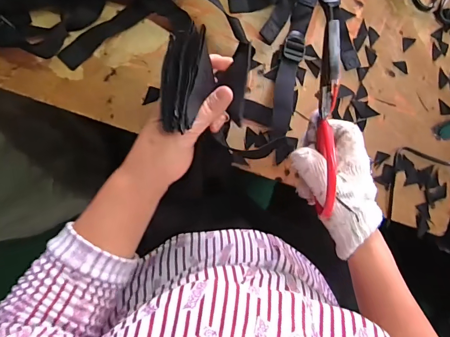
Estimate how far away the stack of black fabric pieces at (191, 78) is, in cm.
33.7
